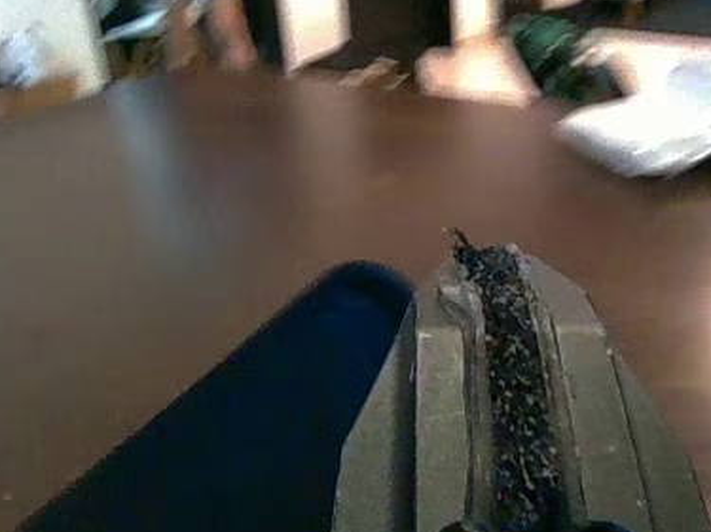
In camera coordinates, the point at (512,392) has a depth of 0.08 m.
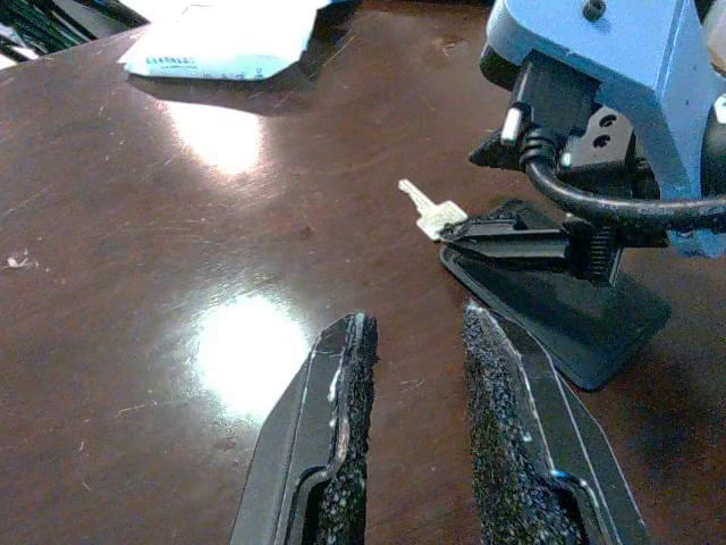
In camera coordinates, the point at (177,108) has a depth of 0.37 m.
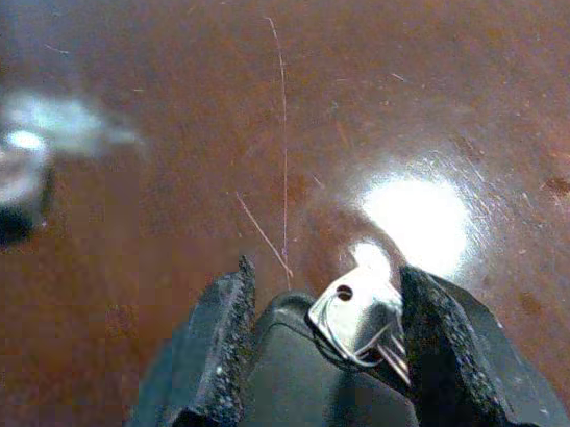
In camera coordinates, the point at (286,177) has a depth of 0.15 m.
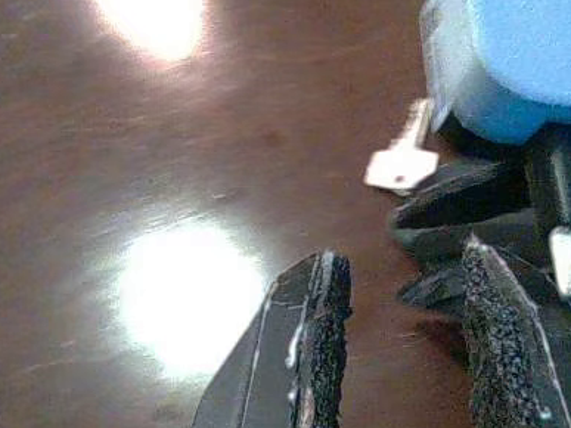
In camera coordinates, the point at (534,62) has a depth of 0.10 m.
